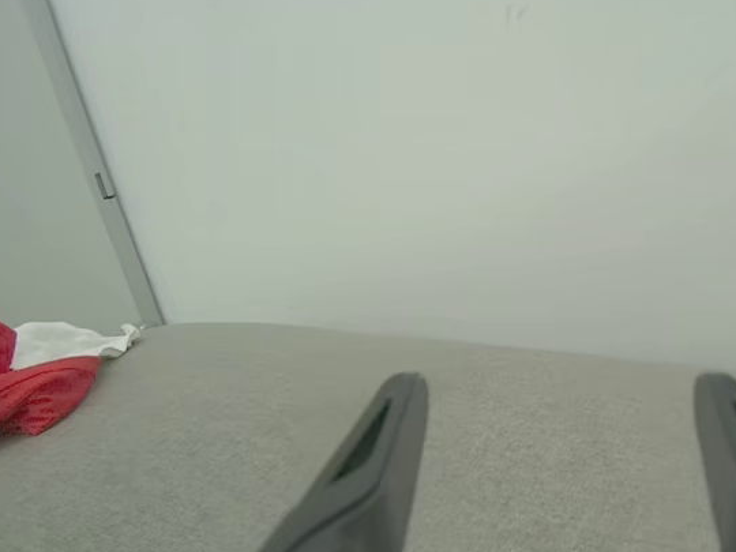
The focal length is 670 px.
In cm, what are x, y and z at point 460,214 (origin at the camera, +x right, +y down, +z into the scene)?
(9.7, -6.6, 72.1)

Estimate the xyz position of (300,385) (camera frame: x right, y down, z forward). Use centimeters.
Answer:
(-4.8, 8.0, 51.0)

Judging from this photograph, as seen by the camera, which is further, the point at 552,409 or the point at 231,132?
the point at 231,132

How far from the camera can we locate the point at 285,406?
1.559ft

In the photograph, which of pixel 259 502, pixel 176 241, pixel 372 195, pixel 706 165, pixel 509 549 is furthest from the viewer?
pixel 176 241

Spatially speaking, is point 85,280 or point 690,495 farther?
point 85,280

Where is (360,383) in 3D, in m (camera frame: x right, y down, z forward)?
(-0.005, 0.077, 0.489)

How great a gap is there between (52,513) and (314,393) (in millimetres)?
166

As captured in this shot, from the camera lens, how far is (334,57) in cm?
75.9

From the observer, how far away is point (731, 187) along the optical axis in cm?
53.2

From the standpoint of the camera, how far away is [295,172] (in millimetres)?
851

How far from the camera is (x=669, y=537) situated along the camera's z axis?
265 mm

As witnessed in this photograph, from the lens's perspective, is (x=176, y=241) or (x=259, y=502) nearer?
(x=259, y=502)

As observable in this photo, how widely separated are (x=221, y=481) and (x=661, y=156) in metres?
0.441

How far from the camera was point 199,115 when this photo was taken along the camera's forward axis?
916 mm

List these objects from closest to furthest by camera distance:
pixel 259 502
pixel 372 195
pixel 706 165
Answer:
1. pixel 259 502
2. pixel 706 165
3. pixel 372 195

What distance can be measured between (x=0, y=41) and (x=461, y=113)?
60.4 cm

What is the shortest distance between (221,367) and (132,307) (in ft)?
1.839

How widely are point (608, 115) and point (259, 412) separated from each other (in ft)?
1.277

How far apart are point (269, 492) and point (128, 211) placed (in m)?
0.779

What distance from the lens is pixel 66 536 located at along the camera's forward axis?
0.381 meters

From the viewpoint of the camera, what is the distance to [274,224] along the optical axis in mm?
902

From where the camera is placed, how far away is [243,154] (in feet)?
2.930
